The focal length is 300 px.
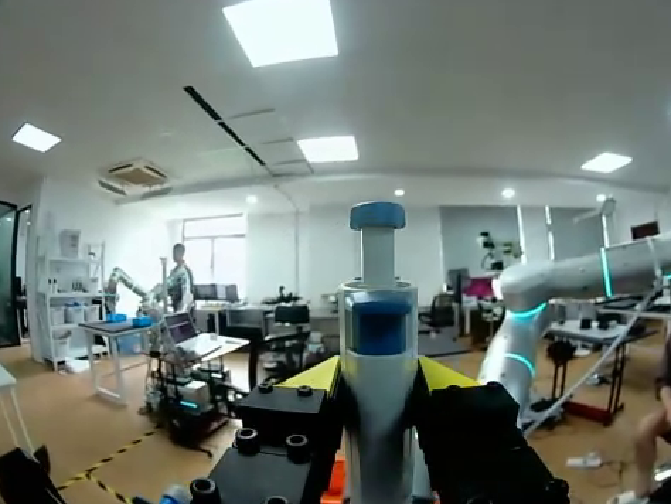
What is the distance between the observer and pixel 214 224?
576.5cm

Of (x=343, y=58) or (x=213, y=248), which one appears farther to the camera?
(x=213, y=248)

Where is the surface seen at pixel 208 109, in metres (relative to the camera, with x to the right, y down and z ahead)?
(-1.111, -1.181, 2.188)

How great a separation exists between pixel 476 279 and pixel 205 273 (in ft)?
16.98

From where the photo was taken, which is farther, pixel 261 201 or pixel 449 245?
pixel 449 245

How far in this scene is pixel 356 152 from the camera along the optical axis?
3209 mm

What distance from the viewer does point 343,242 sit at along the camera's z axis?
17.175ft

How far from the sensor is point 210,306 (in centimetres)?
527.9

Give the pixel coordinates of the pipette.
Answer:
[377,432]

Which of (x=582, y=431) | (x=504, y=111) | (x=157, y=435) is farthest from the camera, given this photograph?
(x=504, y=111)

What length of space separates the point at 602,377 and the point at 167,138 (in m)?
5.21

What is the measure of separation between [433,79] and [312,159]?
177.9 centimetres

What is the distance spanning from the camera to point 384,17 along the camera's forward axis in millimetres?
1310

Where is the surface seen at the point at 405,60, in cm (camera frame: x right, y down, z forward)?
(43.3, -130.1, 169.5)

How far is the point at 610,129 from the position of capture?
6.401 feet

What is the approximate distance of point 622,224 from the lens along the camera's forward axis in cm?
453.7

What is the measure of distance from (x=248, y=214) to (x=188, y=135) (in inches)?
118.42

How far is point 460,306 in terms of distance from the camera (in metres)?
4.85
